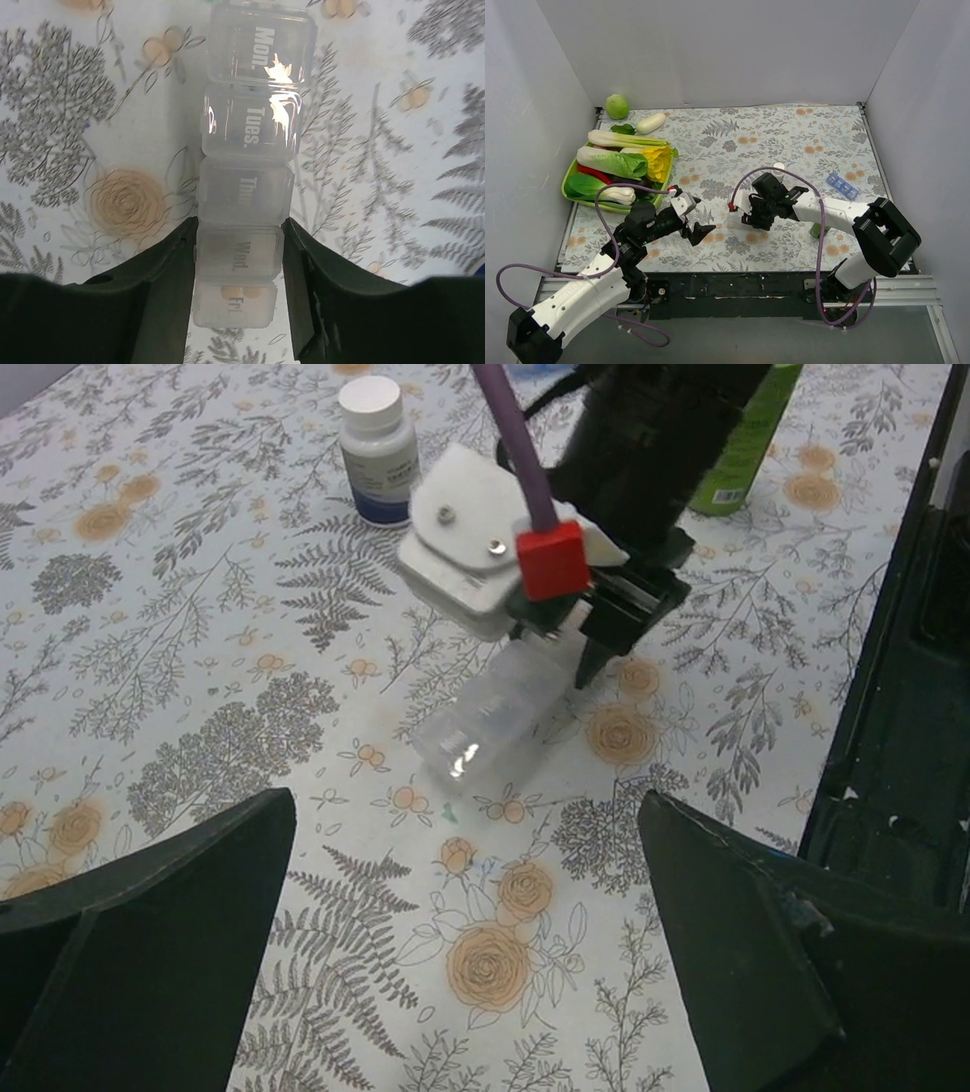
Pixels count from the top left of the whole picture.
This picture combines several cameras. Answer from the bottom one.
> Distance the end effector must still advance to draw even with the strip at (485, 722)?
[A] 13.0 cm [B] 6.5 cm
A
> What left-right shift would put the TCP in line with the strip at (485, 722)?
right by 0.7 cm
